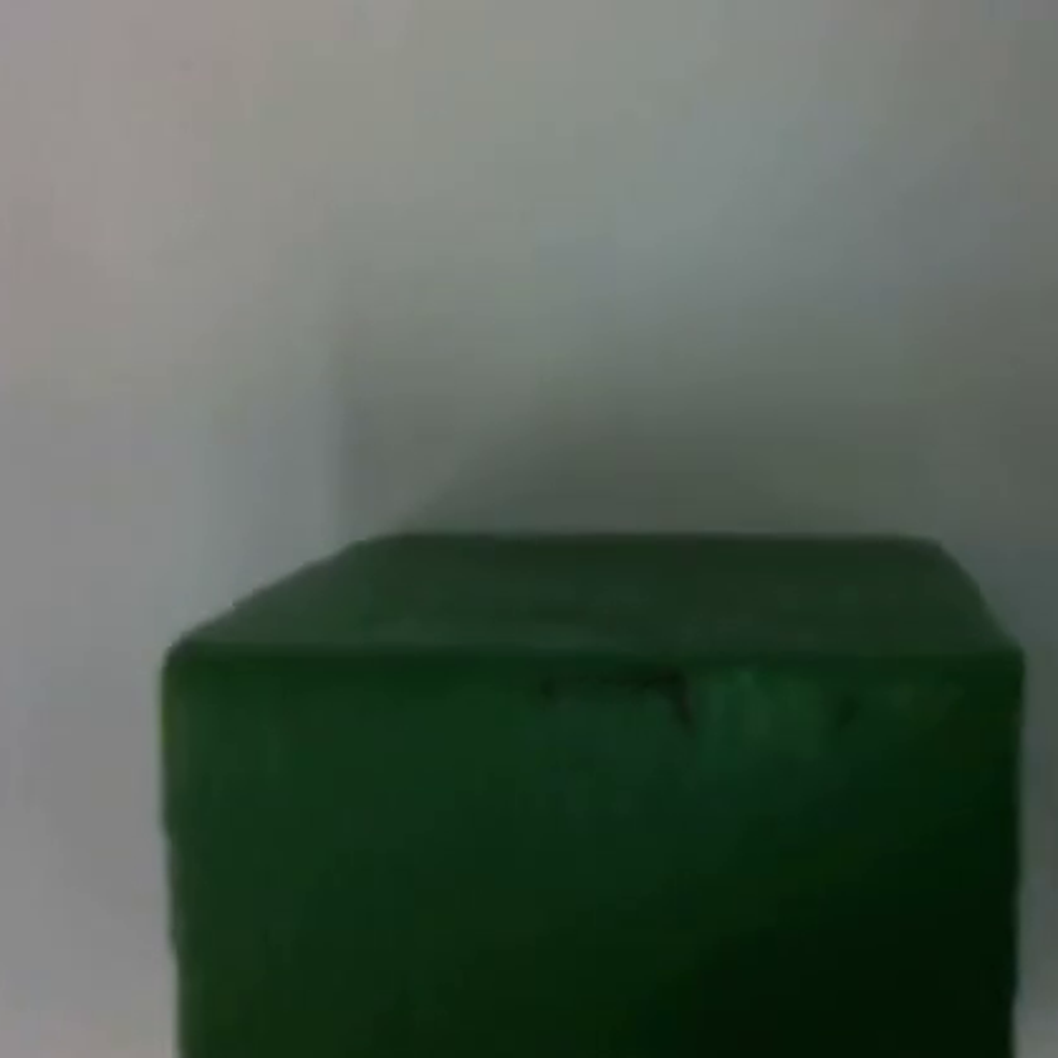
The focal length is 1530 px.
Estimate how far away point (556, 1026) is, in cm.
8.9
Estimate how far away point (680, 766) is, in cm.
8.6
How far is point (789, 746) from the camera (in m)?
0.085
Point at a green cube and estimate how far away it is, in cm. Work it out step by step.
Position in the image: (599, 872)
Edge pixels: (170, 872), (1018, 872)
Span in the image = 1018 - 170 = 848 px
True span ~ 4.9 cm
Distance = focal length * true span / span in the image = 1530 * 4.9 / 848 = 8.8 cm
